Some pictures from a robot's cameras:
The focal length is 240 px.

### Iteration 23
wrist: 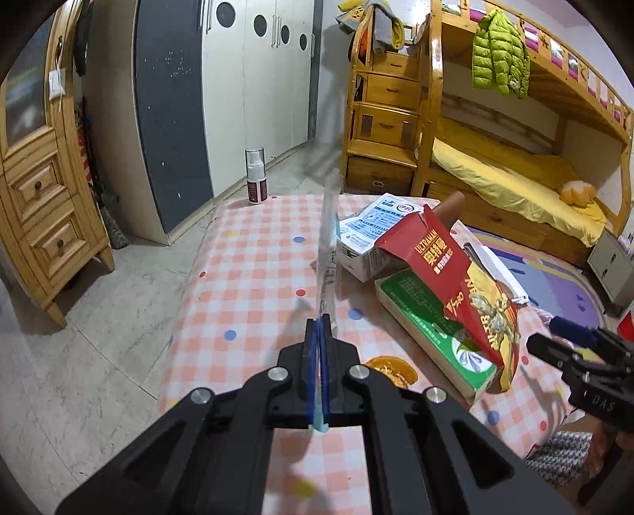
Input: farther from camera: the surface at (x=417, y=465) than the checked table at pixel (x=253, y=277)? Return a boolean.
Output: False
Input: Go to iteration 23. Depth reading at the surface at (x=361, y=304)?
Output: 0.244 meters

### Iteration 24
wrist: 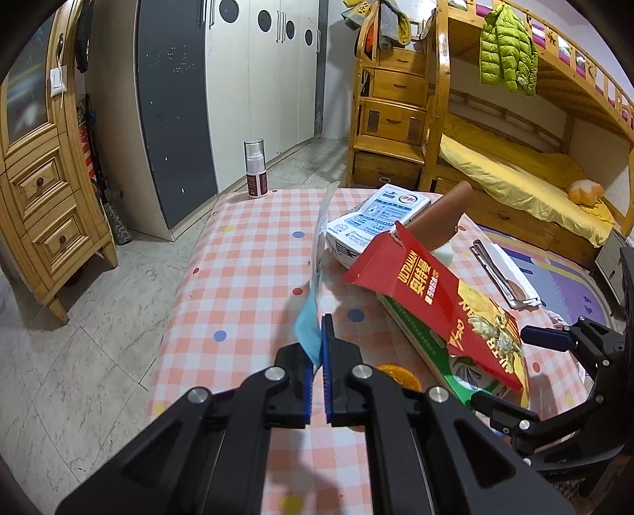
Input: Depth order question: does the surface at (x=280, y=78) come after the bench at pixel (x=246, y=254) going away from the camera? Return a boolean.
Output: True
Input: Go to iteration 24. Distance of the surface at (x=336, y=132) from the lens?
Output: 2.447 meters
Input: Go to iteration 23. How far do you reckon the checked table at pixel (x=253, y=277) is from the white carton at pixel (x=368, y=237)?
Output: 0.132 meters
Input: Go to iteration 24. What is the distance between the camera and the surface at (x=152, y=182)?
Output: 0.782 meters
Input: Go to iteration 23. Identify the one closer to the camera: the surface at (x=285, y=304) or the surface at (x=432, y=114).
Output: The surface at (x=285, y=304)
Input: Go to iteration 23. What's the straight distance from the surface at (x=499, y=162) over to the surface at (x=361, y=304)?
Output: 2.246 meters
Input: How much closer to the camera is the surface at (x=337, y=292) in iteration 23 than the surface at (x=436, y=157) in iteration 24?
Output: 0.831 meters
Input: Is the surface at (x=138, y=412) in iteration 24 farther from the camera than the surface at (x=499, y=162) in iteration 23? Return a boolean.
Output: False
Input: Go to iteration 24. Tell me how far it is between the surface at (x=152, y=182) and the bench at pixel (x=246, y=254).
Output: 0.838 meters
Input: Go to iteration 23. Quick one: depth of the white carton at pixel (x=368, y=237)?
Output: 0.241 meters
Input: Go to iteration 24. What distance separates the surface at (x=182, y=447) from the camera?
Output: 0.043 meters
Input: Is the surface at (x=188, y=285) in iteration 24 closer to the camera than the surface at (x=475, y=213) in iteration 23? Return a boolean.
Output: True
